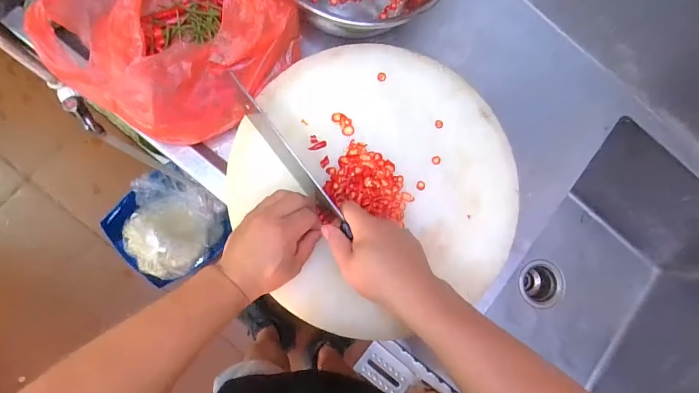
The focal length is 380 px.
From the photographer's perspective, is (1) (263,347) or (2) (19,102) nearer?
(1) (263,347)

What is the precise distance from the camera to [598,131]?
1.914 ft

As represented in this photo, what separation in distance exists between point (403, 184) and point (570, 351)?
0.794m

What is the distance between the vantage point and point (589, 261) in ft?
3.111

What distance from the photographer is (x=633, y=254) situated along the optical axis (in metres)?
0.900

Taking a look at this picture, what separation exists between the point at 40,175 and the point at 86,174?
0.149 m

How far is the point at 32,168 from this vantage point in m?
1.286

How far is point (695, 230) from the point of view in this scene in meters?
0.753

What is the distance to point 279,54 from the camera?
19.38 inches

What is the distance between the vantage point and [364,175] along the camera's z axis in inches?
19.47

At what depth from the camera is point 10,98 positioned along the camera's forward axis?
1309mm

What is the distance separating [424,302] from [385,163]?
215 mm

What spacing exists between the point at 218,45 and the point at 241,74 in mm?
43

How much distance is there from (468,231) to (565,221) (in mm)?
590

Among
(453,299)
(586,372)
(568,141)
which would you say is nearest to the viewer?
(453,299)

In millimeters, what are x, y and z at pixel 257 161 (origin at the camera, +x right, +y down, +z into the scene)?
(-114, -44, 473)

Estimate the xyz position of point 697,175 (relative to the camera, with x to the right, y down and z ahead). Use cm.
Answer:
(62.9, -3.9, 68.5)

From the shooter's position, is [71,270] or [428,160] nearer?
[428,160]

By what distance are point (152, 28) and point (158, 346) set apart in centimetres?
42.7

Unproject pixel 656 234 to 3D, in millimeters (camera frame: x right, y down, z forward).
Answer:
(682, 85, 841)

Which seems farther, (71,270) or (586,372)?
(71,270)

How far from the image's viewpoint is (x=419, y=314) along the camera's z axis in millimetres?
346

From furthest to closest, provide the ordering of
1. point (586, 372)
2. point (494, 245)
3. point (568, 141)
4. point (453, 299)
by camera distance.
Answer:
point (586, 372) > point (568, 141) > point (494, 245) > point (453, 299)
